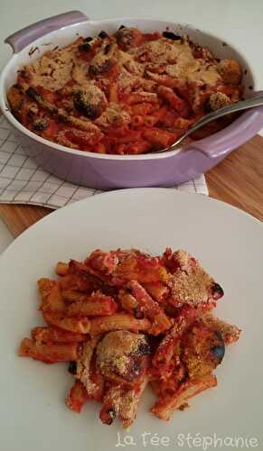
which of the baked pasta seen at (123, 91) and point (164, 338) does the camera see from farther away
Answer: The baked pasta seen at (123, 91).
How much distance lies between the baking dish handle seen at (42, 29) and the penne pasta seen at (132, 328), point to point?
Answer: Around 41.1 centimetres.
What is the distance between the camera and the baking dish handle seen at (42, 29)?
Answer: Around 83.5 centimetres.
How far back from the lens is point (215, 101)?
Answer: Around 74.6 centimetres.
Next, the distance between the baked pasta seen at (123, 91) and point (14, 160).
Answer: Around 12.9 centimetres.
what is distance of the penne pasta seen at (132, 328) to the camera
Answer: Around 55.7 centimetres.
